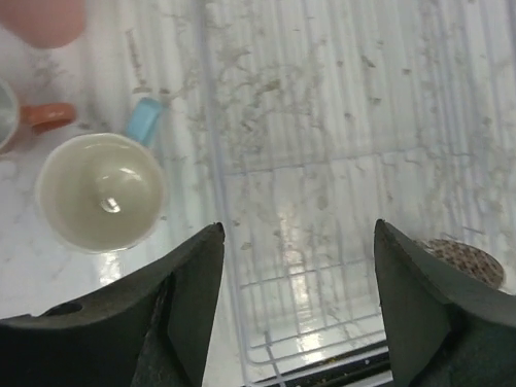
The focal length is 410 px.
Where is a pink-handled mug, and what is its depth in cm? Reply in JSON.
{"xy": [0, 122], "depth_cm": 34.8}
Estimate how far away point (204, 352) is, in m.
0.119
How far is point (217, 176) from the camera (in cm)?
40.4
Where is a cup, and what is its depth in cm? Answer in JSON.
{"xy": [101, 184], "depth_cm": 30.2}
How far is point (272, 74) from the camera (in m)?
0.425
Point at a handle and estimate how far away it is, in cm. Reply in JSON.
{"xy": [50, 116], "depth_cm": 30.1}
